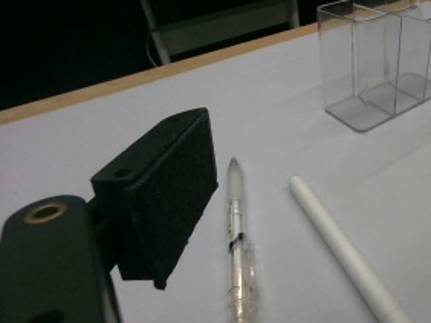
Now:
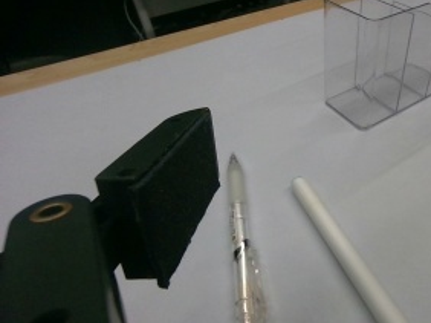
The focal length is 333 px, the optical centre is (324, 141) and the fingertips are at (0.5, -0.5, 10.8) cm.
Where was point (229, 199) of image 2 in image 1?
[227, 197]
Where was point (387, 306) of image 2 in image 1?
[381, 294]
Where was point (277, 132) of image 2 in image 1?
[277, 138]
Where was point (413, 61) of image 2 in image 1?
[408, 68]
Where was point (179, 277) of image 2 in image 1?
[176, 274]
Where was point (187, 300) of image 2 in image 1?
[181, 291]
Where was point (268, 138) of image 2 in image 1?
[268, 143]
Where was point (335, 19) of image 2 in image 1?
[328, 27]
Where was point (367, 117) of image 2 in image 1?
[365, 121]
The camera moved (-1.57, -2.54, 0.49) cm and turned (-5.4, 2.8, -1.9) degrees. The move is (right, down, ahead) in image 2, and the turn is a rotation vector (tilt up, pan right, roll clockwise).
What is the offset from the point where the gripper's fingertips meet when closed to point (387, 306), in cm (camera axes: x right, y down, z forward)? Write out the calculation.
Match in image 1: (381, 294)
Lens distortion: small
With the camera's turn undone = (381, 294) rotated by (5.4, -2.8, 1.9) degrees = (358, 258)
Shift in y = 258 - 306 = -48 px
Pixels from centre = 258 - 141 = 117 px
Depth = (focal length · move down - pixels from centre · move ahead) / shift = (333 · (-2.54) - 117 · 0.49) / (-48) = (-845.82 - 57.33) / (-48) = -903.15 / (-48) = 18.8 cm
Right of the camera = (x - centre x) · depth / focal length = (387 - 324) · 18.8 / 333 = 3.6 cm
Down from the camera = (y - centre y) · depth / focal length = (306 - 141) · 18.8 / 333 = 9.3 cm
From the fingertips = (right, down, depth) - fingertips = (3.6, 9.3, 18.8) - (0.5, -0.5, 10.8) = (3.1, 9.8, 8.0) cm
Between the fingers? no
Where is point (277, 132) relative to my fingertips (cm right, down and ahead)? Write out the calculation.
Match in image 1: (277, 138)
Lens distortion: small
With the camera's turn undone = (277, 138) rotated by (5.4, -2.8, 1.9) degrees = (261, 104)
Shift in y = 104 - 132 = -28 px
Pixels from centre = 104 - 141 = -37 px
Depth = (focal length · move down - pixels from centre · move ahead) / shift = (333 · (-2.54) - (-37) · 0.49) / (-28) = (-845.82 - (-18.13)) / (-28) = -827.69 / (-28) = 29.6 cm
Right of the camera = (x - centre x) · depth / focal length = (277 - 324) · 29.6 / 333 = -4.2 cm
Down from the camera = (y - centre y) · depth / focal length = (132 - 141) · 29.6 / 333 = -0.8 cm
From the fingertips = (right, down, depth) - fingertips = (-4.2, -0.8, 29.6) - (0.5, -0.5, 10.8) = (-4.7, -0.3, 18.8) cm
Between the fingers? no
